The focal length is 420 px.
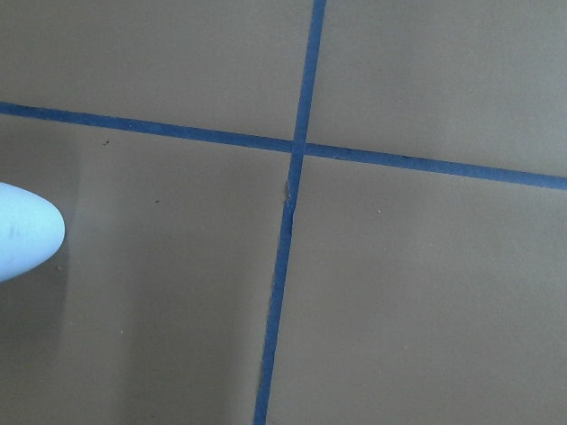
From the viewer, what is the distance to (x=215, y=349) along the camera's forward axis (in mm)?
343

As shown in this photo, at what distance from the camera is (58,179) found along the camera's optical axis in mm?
347

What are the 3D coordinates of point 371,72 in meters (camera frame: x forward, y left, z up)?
(0.343, -0.073, 0.116)

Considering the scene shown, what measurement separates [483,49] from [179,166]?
0.880 feet

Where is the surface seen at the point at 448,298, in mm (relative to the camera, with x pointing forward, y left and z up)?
(340, -134, -70)

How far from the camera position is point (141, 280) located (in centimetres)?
34.5

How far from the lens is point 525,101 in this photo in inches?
13.42

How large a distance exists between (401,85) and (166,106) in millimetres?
195

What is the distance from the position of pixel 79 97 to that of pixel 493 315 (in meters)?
0.39

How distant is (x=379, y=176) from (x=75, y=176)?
0.25 meters

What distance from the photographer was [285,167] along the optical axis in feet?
1.13

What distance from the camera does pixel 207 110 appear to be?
34.5 centimetres

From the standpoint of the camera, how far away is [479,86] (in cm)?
34.2

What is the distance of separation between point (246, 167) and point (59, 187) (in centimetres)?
15.7

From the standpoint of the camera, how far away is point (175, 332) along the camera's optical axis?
34.4 cm

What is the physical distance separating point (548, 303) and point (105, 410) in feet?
1.22

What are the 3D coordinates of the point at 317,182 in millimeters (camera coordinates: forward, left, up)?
(343, -28, 25)

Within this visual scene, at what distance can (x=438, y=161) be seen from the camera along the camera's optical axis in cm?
34.1
